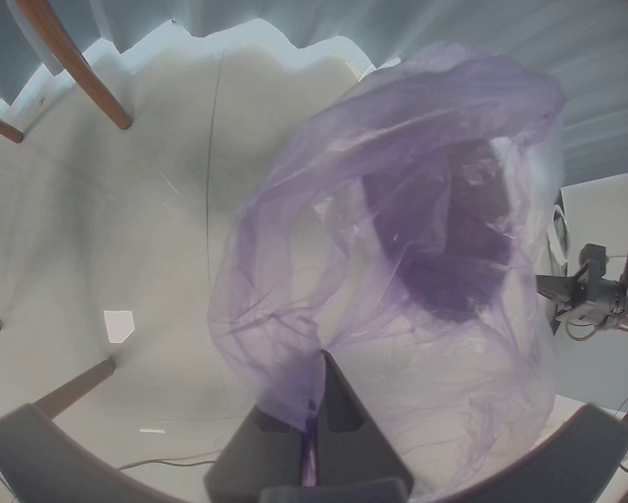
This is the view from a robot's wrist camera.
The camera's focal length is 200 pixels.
Q1. From where this photo was taken, how far away is the surface at x=134, y=324?
A: 248 mm
B: 133 mm
A1. A

Q2. From where this photo was taken, how far away is the surface at x=150, y=126?
A: 258 mm
B: 469 mm
C: 855 mm
A2. A

Q3. From where this photo was taken, how far away is the surface at x=125, y=336?
A: 241 mm
B: 460 mm
C: 1671 mm
D: 877 mm
A3. A

Q4. From where this photo was taken, how far away is the surface at x=137, y=284?
A: 123 mm
B: 60 mm
C: 254 mm
D: 524 mm
A4. C

Q5. From where this photo was taken, how far away is the surface at x=310, y=80?
A: 358 mm
B: 806 mm
C: 537 mm
A5. A

Q6. From where this photo was taken, how far away is the surface at x=307, y=126?
A: 343 mm
B: 754 mm
A6. A

Q7. What depth would a depth sensor at the camera report for the surface at x=224, y=287?
A: 496 mm
B: 297 mm
A7. B

